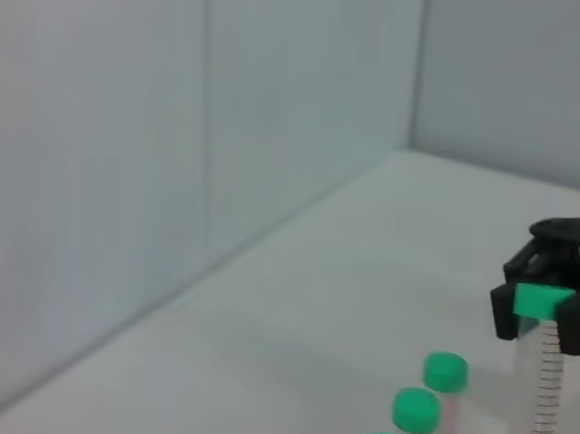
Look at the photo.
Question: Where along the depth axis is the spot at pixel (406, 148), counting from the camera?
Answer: 99.5 centimetres.

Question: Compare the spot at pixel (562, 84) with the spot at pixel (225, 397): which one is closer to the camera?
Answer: The spot at pixel (225, 397).

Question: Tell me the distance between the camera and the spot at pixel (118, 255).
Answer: 60.7 centimetres.

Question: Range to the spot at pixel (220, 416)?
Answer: 56.0 centimetres.

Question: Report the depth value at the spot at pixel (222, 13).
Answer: 62.8 centimetres.

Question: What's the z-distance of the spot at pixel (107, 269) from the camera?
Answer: 60.1 centimetres.

